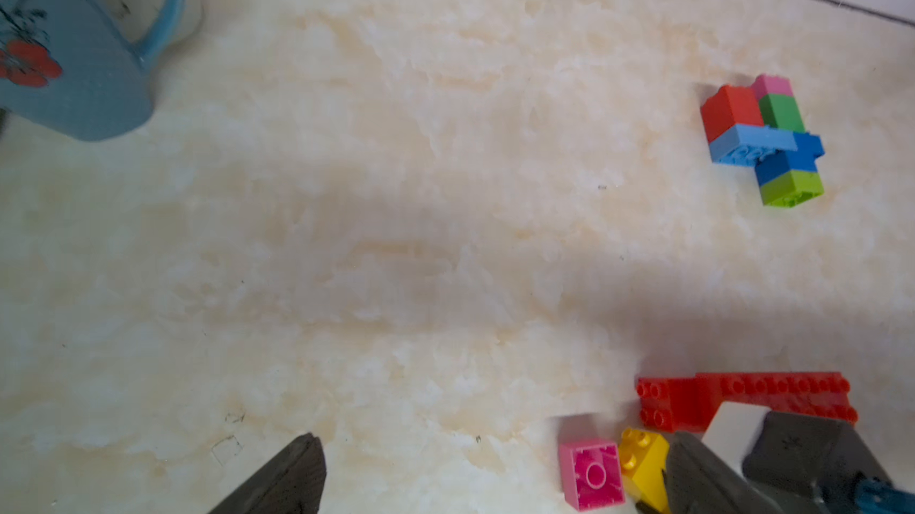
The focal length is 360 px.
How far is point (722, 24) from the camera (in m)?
0.41
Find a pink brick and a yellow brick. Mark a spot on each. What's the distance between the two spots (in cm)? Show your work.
Pink brick: pixel (769, 84), depth ≈ 34.6 cm
Yellow brick: pixel (644, 448), depth ≈ 22.6 cm
Difference across the image ≈ 31.7 cm
Depth difference = 34.6 - 22.6 = 12.0 cm
Distance = √(difference across the image² + depth difference²) = √(31.7² + 12.0²) = 33.9 cm
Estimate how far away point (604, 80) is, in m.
0.34
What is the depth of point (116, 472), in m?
0.19
